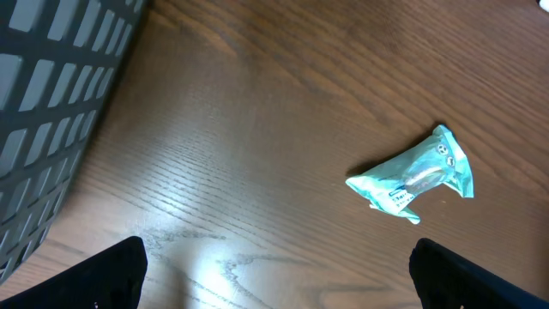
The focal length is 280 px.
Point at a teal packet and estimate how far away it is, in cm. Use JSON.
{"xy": [431, 166], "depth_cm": 28.1}
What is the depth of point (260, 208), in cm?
30.9
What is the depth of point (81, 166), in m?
0.276
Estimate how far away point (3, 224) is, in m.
0.180
